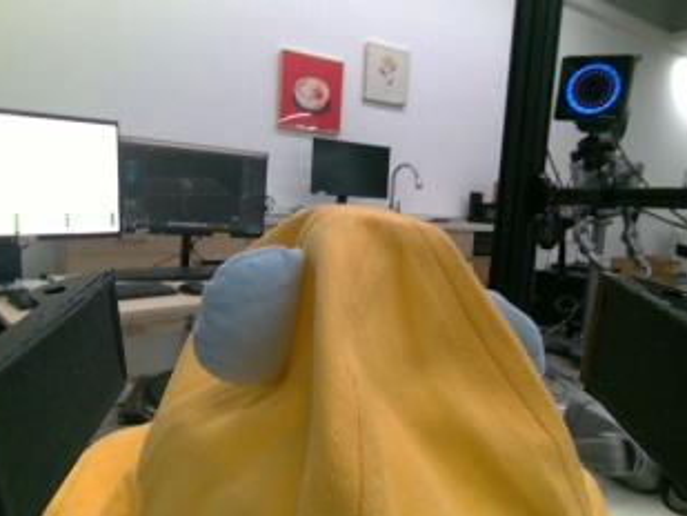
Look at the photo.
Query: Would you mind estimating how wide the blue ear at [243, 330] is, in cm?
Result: Roughly 2.5 centimeters.
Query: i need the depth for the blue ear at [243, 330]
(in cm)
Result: Estimated at 12.7 centimeters.
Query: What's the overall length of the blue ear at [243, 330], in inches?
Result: About 1.4 inches.
